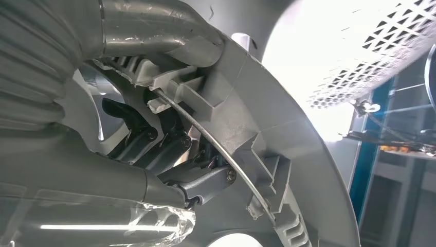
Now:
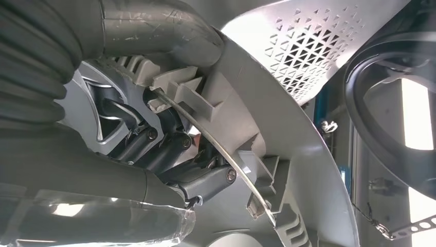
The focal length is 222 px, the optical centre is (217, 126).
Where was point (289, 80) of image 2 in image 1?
[362, 66]
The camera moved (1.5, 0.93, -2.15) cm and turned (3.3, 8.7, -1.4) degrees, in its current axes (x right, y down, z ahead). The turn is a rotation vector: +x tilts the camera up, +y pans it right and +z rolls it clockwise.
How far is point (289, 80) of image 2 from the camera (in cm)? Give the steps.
In image 1: (362, 66)
Lens distortion: small
With the camera's turn undone = (362, 66) rotated by (-3.3, -8.7, 1.4) degrees = (318, 87)
Disparity in x = 318 − 289 = 29 px
Pixels from centre = 318 − 217 = 101 px
Depth = (focal length × move right − pixels from centre × move ahead) ÷ disparity = (222 × 1.5 − 101 × (-2.15)) ÷ 29 = (333 − (-217.15)) ÷ 29 = 550.15 ÷ 29 = 19.0 cm
